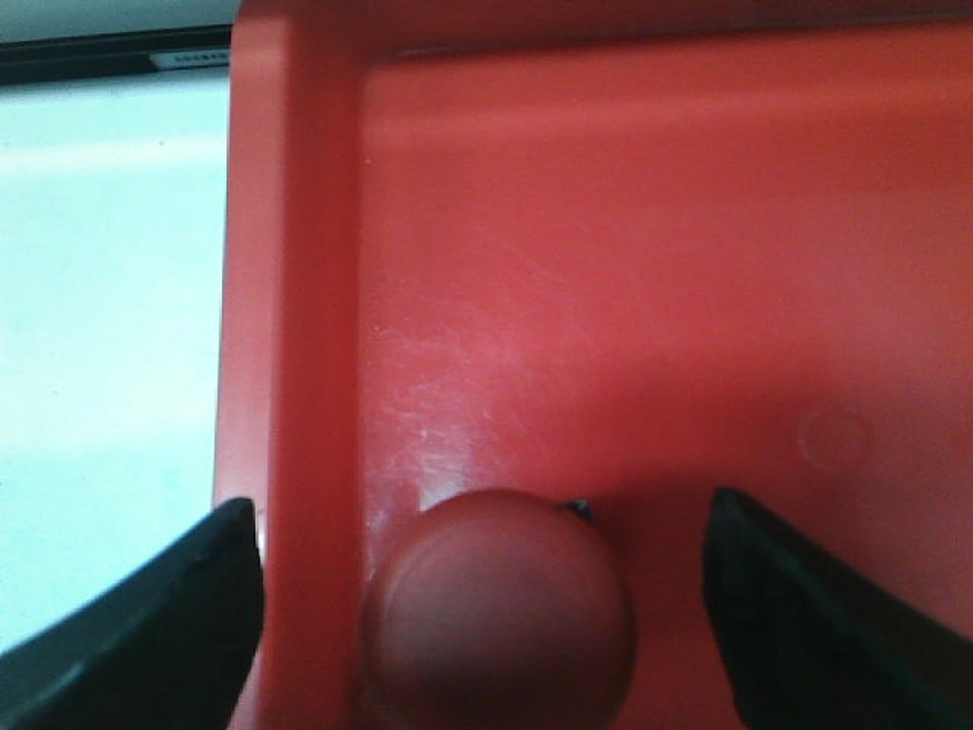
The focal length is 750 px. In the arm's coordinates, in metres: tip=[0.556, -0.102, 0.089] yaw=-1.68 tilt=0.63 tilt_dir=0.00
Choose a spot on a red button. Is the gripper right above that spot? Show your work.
Red button: at (499, 607)
Going straight down, the gripper lands at: (500, 552)
Error right in the image ≈ 0.001 m
Error up in the image ≈ -0.007 m
Image right, in the arm's axes = (cos(yaw), sin(yaw)) = (cos(-1.68), sin(-1.68)) = (-0.109, -0.994)
Image up, in the arm's axes = (-sin(yaw), cos(yaw)) = (0.994, -0.109)
Move = error right * image right + error up * image up = 0.001 * (-0.109, -0.994) + (-0.007) * (0.994, -0.109) = (-0.007, 0.000) m
New position = tip + move = (0.556, -0.102) + (-0.007, 0.000) = (0.549, -0.102) m
Distance to move = sqrt((-0.007)^2 + 0.000^2) = 0.007 m
Lined up (within 0.02 m)? 0.007 < 0.02, so yes
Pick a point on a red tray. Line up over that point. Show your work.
Red tray: at (637, 274)
Going straight down, the gripper lands at: (500, 552)
Error right in the image ≈ 0.032 m
Error up in the image ≈ 0.067 m
Image right, in the arm's axes = (cos(yaw), sin(yaw)) = (cos(-1.68), sin(-1.68)) = (-0.109, -0.994)
Image up, in the arm's axes = (-sin(yaw), cos(yaw)) = (0.994, -0.109)
Move = error right * image right + error up * image up = 0.032 * (-0.109, -0.994) + 0.067 * (0.994, -0.109) = (0.063, -0.039) m
New position = tip + move = (0.556, -0.102) + (0.063, -0.039) = (0.619, -0.141) m
Distance to move = sqrt(0.063^2 + (-0.039)^2) = 0.074 m
Lined up before moving (within 0.02 m)? 0.074 >= 0.02, so no
